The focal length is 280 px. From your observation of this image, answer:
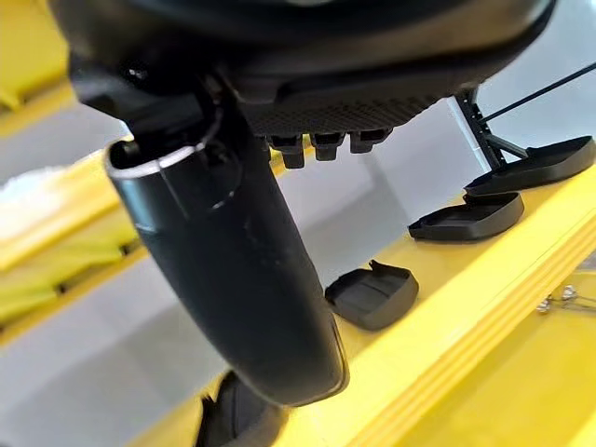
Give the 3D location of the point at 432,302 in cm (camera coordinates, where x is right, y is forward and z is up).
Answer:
(22.0, 45.3, -11.6)

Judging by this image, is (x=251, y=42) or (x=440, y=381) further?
(x=440, y=381)

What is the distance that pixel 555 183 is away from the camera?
569 mm

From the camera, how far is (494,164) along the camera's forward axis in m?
0.898

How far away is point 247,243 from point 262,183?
0.047 feet

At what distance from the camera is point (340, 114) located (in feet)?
0.216

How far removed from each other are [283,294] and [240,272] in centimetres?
1.3

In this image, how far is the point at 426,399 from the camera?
343mm

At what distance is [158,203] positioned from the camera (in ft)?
0.187

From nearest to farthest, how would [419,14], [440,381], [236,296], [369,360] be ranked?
[419,14] < [236,296] < [440,381] < [369,360]

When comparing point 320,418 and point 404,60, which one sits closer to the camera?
point 404,60

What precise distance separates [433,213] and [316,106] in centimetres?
73.2

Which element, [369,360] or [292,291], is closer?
[292,291]

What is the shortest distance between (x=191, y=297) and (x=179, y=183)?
0.027m

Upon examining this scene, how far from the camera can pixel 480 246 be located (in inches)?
20.53

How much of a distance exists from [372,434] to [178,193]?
1.258ft

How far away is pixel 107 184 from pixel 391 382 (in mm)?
399

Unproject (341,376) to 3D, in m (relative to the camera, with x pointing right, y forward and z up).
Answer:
(0.015, 0.092, -0.048)

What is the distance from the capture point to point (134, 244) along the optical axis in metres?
0.646

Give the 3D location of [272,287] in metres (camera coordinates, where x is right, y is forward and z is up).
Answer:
(-0.006, 0.068, -0.014)

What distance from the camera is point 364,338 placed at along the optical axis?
18.42 inches

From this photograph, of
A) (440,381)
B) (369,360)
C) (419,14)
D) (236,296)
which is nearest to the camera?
(419,14)

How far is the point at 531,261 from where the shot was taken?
40.7 centimetres
